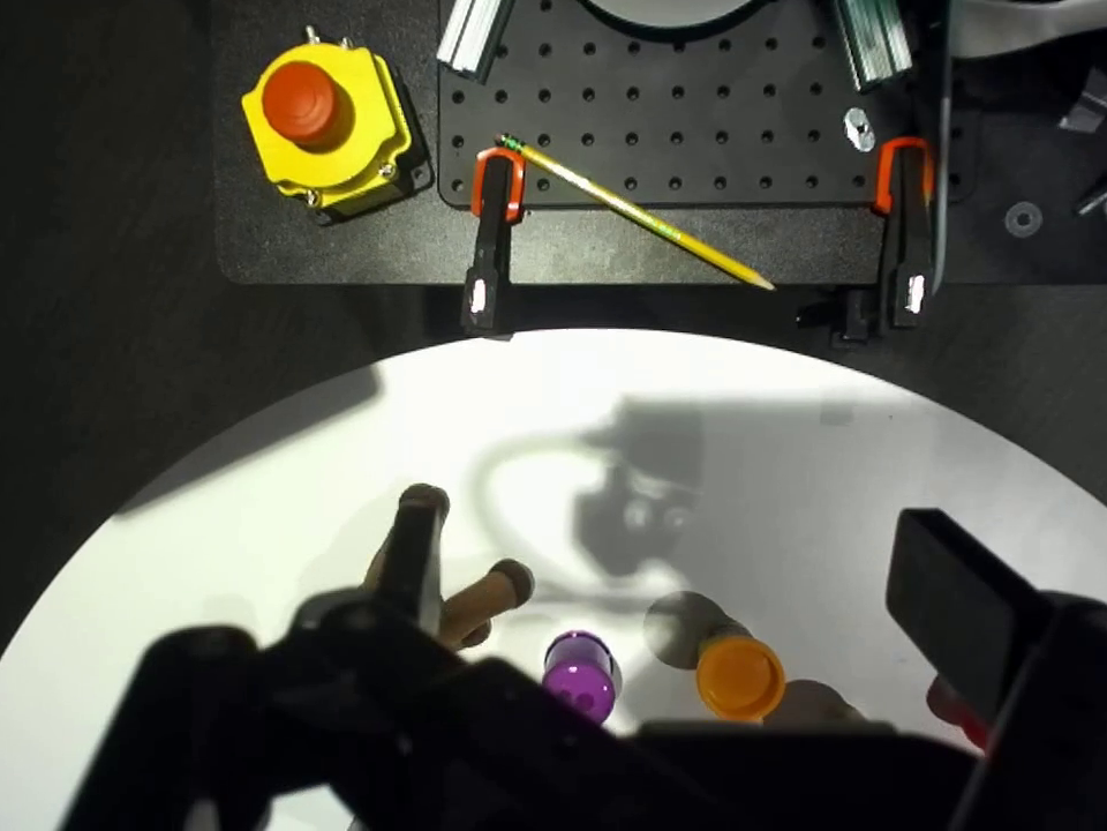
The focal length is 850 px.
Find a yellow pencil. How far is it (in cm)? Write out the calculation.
Pixel: (638, 214)
Edges: (497, 137), (772, 289)
Span in pixels = sqrt((772 - 497)^2 + (289 - 137)^2) = 314 px
Real span ≈ 18.5 cm
Depth = focal length * real span / span in pixels = 850 * 18.5 / 314 = 50.1 cm
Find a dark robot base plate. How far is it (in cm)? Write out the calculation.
Pixel: (721, 151)
Edges: (439, 104), (912, 101)
Span in pixels = sqrt((912 - 439)^2 + (104 - 101)^2) = 473 px
Real span ≈ 27.4 cm
Depth = focal length * real span / span in pixels = 850 * 27.4 / 473 = 49.2 cm
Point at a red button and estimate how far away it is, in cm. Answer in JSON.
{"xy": [321, 115], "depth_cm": 43.7}
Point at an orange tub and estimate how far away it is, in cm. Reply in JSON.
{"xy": [742, 680], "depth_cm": 49.9}
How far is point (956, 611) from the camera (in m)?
0.136
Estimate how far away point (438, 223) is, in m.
0.528
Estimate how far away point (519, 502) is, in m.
0.565
